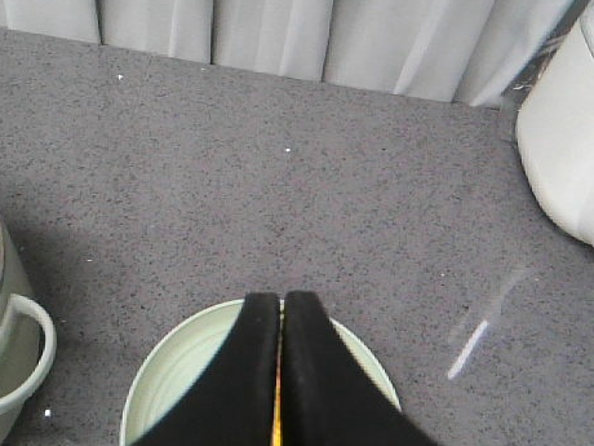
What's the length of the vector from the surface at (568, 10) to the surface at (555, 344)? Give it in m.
0.323 m
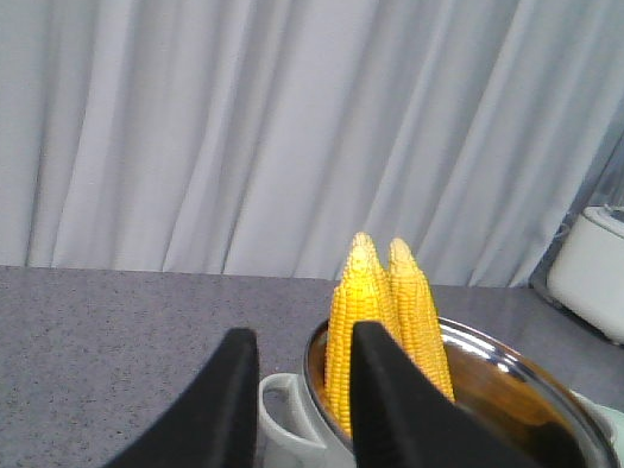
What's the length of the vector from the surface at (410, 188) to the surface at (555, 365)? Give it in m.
0.320 m
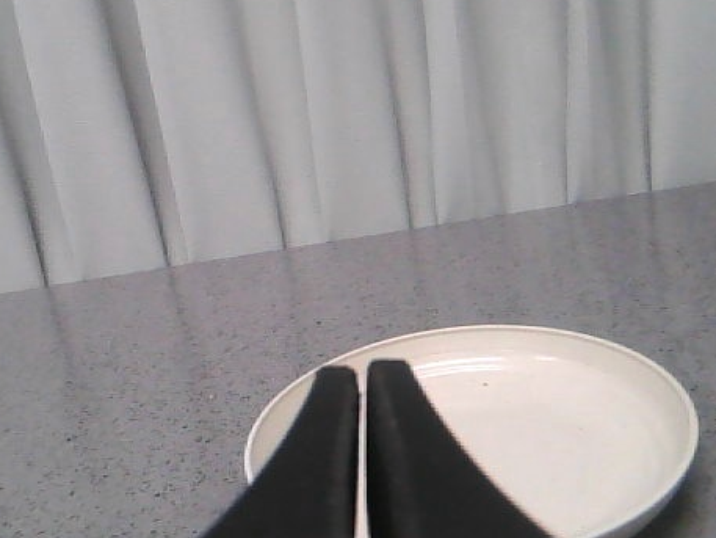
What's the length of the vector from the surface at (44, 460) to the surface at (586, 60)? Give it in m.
0.570 m
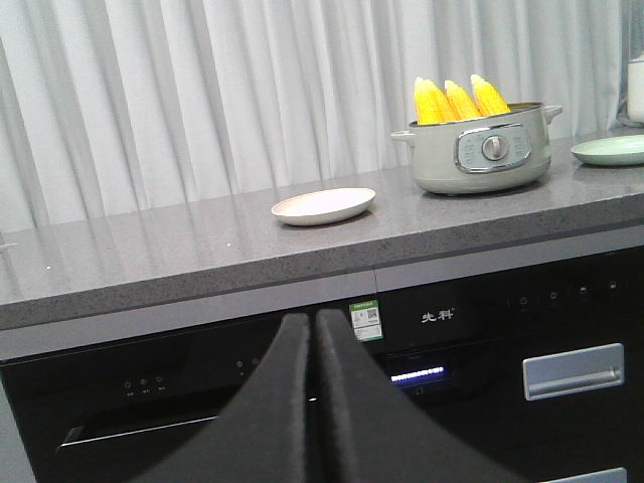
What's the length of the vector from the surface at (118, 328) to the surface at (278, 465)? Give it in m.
0.766 m
